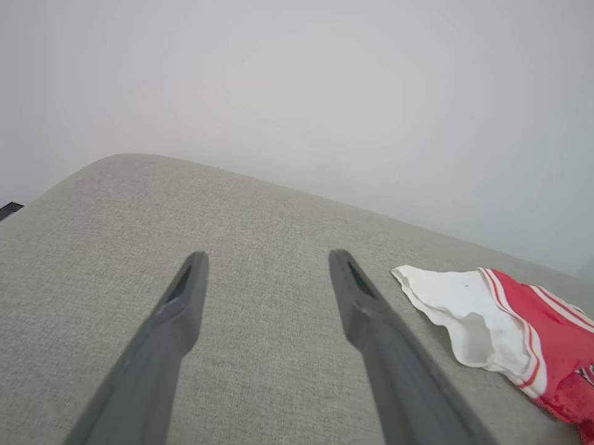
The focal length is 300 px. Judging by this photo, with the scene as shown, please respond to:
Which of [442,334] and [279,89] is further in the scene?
[279,89]

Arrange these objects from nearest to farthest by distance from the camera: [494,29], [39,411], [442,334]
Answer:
1. [39,411]
2. [442,334]
3. [494,29]

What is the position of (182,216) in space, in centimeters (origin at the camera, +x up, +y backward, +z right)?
(0.7, -32.2, -12.5)

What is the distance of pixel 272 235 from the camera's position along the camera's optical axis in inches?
13.15

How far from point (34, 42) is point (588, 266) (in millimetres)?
1267

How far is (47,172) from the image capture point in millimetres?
650

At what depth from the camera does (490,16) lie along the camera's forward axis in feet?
1.510

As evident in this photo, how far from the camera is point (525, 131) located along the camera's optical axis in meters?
0.564

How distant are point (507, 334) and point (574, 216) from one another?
1.863 ft

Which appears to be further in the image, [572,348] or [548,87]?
[548,87]

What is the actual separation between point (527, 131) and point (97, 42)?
782 millimetres

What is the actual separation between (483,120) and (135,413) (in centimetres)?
65.2

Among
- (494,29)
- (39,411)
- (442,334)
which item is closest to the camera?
(39,411)

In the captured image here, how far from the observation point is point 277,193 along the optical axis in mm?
423

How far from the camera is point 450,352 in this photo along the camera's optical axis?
0.271 m

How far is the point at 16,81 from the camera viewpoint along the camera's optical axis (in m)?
0.525

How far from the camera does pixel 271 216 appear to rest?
1.206 ft

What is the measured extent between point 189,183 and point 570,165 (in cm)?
70.1

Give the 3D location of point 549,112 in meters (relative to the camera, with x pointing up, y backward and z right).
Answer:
(0.192, -0.544, 0.440)

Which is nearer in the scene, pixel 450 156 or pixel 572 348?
pixel 572 348

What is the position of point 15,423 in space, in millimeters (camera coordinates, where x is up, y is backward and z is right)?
(-112, -148, -156)

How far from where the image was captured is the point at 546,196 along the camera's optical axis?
2.107 feet

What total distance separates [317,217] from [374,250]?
80 mm
